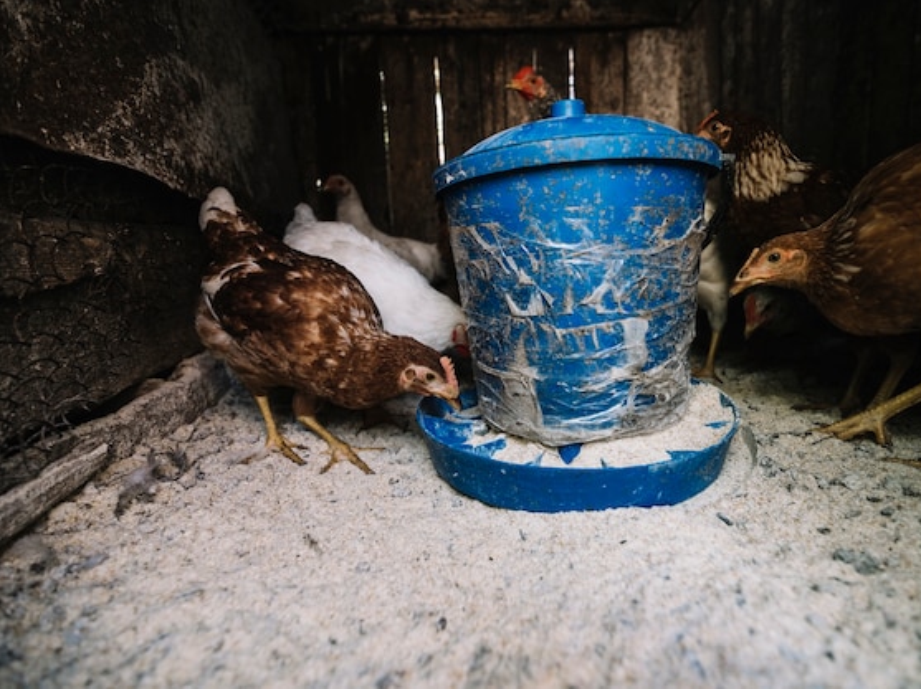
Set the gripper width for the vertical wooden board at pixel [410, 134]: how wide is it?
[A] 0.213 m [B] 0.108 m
[B] 0.108 m
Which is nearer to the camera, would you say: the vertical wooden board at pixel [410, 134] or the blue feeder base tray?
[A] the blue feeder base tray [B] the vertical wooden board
[A] the blue feeder base tray
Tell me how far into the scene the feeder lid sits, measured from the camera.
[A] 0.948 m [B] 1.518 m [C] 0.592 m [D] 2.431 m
[C] 0.592 m
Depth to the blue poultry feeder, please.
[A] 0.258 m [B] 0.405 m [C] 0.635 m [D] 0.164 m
[C] 0.635 m
